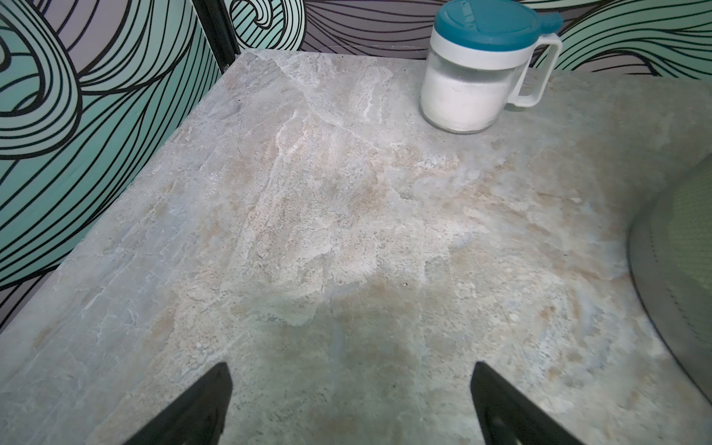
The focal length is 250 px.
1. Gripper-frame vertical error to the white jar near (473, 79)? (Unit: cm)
The gripper should go 9.9 cm up.
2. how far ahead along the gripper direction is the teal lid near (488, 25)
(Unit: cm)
The teal lid near (488, 25) is 18.3 cm ahead.
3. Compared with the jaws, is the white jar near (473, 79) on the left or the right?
Pretty sure it's right.
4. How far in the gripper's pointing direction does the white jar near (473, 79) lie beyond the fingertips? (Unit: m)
Around 0.182 m to go.
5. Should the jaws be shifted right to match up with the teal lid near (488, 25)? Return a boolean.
True
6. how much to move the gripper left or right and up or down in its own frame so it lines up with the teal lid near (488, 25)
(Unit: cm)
The gripper should go 11.3 cm right and 13.4 cm up.
